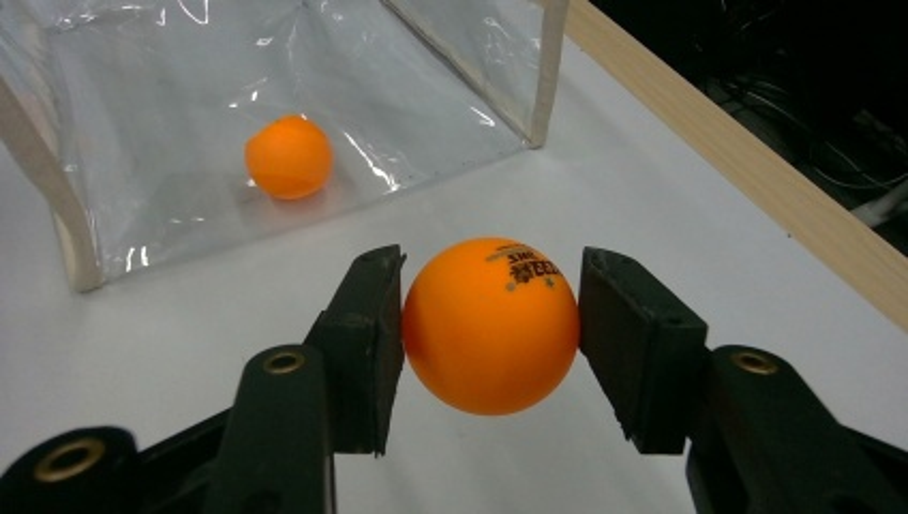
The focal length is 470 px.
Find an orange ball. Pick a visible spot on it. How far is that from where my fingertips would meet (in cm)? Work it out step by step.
Where the fingertips would meet: at (489, 283), depth: about 11.2 cm
Orange ball: at (489, 305), depth: about 7.8 cm
Ahead = object depth - fingertip depth = 7.8 - 11.2 = -3.4 cm
Right of the fingertips: about -0.3 cm
Down from the fingertips: about 0.2 cm
Distance = sqrt(ahead^2 + right^2 + down^2) = sqrt((-3.4)^2 + (-0.3)^2 + 0.2^2) = 3.4 cm
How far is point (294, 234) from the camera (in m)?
0.224
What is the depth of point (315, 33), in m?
0.316
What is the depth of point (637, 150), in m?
0.301
